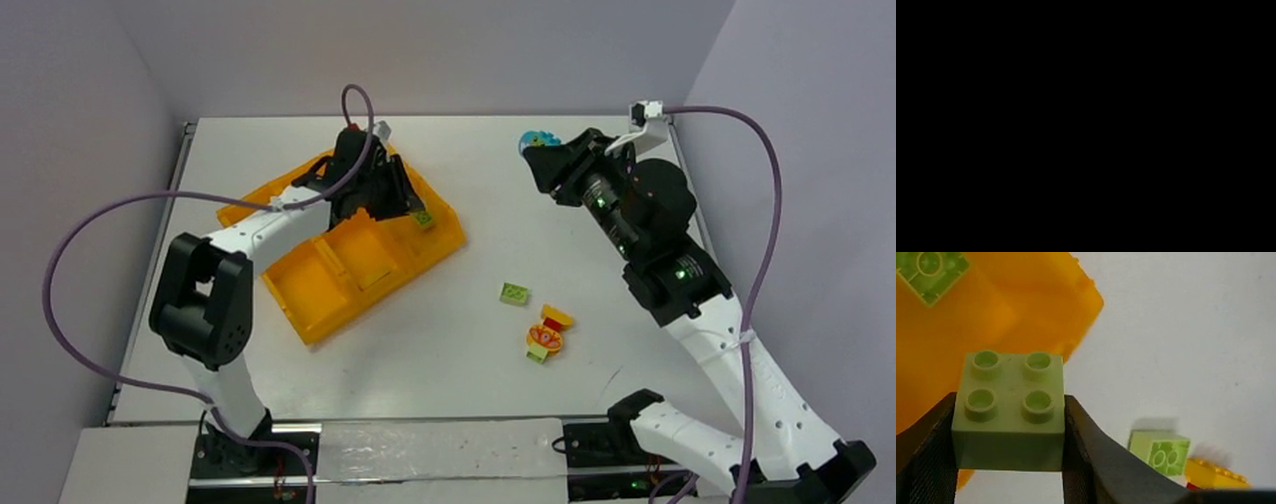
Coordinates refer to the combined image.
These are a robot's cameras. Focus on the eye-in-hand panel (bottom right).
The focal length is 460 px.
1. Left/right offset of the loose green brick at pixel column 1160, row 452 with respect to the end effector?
0.107 metres right.
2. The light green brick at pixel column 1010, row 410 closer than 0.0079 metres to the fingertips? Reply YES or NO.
NO.
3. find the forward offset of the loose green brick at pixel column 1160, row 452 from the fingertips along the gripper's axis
0.080 metres.
